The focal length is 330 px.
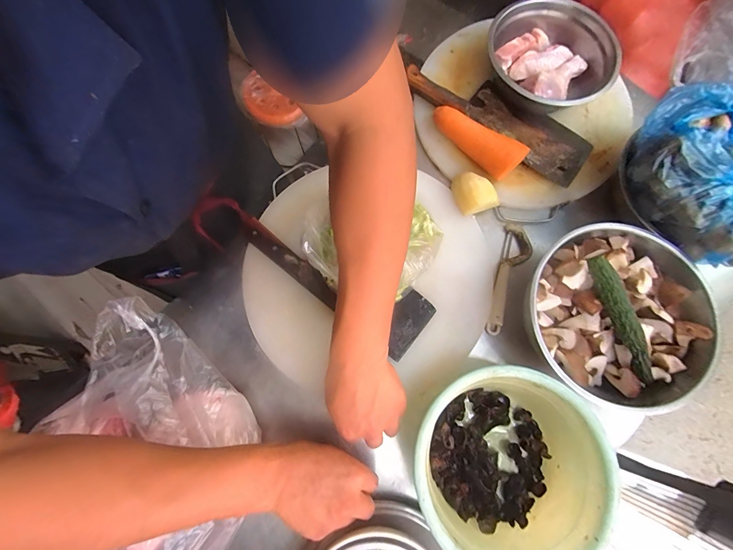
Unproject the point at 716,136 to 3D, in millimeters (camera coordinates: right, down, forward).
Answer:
(450, -178, 419)

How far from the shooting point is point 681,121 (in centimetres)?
42.0

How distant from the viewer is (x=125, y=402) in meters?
0.38

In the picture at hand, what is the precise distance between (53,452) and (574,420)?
517 millimetres

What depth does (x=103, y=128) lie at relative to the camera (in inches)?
8.15

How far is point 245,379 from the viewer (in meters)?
0.48

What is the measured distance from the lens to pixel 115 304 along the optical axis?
38.8 centimetres

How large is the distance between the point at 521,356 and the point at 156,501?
0.45m

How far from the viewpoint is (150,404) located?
14.57 inches

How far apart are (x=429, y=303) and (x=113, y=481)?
0.39 meters

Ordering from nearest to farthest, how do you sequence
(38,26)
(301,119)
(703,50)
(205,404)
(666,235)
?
1. (38,26)
2. (205,404)
3. (666,235)
4. (703,50)
5. (301,119)

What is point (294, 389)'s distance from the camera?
1.517 ft

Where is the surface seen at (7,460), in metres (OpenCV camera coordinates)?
(-0.260, 0.134, 0.237)

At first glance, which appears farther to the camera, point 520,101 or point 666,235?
point 520,101

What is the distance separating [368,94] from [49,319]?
1.80 metres

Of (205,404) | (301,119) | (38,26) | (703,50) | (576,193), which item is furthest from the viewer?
(301,119)

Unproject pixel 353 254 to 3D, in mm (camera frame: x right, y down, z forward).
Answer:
(-12, -19, 313)

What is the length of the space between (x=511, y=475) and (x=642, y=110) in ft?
2.10

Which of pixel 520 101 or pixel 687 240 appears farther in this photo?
pixel 520 101

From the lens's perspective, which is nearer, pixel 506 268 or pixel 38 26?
pixel 38 26

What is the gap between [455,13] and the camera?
1.16m

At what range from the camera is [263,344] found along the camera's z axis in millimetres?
475

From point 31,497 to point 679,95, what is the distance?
0.83m
